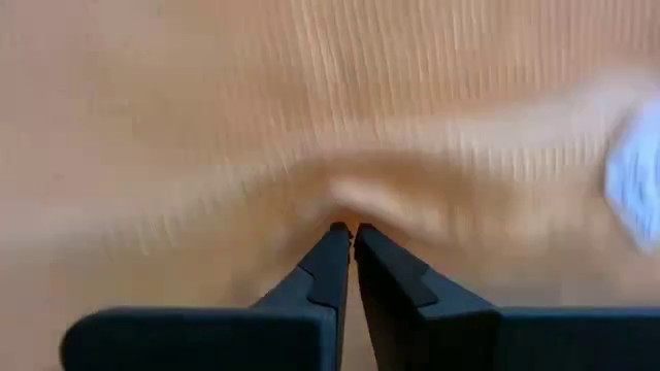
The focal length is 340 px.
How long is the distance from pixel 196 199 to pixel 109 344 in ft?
0.29

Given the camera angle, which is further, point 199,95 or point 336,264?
point 199,95

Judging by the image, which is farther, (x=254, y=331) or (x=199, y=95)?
(x=199, y=95)

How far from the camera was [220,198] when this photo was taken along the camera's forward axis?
118 mm

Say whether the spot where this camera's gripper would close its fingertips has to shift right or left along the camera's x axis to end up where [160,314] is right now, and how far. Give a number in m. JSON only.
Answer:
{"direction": "left", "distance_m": 0.028}

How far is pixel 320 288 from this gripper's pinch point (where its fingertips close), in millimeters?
46

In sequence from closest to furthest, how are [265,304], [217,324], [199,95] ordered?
[217,324], [265,304], [199,95]

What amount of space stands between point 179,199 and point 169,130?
0.082 ft

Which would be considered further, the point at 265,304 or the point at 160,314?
the point at 265,304

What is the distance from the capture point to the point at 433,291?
0.209 ft

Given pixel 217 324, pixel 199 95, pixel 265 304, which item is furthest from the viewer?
pixel 199 95

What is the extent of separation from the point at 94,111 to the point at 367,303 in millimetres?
112

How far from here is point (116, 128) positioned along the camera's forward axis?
118mm

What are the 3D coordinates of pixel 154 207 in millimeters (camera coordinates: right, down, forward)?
(-63, 7, 119)

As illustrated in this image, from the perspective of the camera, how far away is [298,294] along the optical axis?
6.2 cm

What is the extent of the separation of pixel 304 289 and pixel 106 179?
0.310ft

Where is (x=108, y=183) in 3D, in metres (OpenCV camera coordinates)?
(-0.079, -0.001, 0.118)

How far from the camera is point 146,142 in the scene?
0.12 metres

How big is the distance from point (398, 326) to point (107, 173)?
0.11 meters

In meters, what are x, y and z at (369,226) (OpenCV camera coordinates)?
(0.012, 0.012, 0.103)

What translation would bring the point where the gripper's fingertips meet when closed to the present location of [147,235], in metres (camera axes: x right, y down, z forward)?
(-0.076, -0.001, 0.010)

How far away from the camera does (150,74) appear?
116 mm

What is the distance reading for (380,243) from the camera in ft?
0.29

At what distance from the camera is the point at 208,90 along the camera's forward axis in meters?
0.12

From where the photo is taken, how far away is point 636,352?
3.6 cm

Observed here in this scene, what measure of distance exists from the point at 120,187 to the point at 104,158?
11mm
